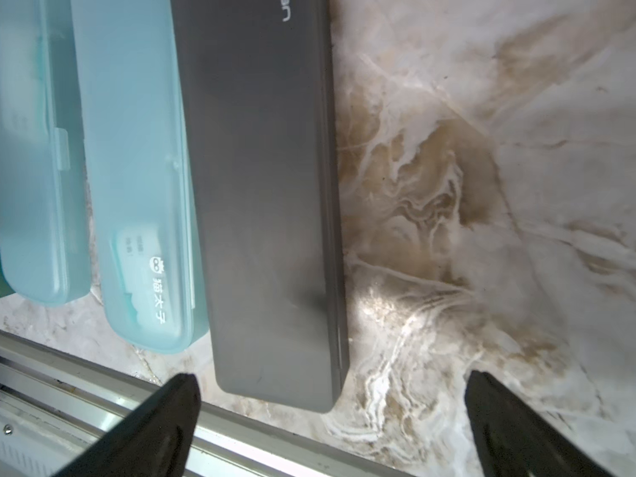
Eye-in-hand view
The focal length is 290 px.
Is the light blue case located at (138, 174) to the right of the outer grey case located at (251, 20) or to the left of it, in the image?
left
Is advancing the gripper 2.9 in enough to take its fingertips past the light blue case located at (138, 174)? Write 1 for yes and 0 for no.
0
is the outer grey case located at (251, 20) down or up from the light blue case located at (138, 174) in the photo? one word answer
up
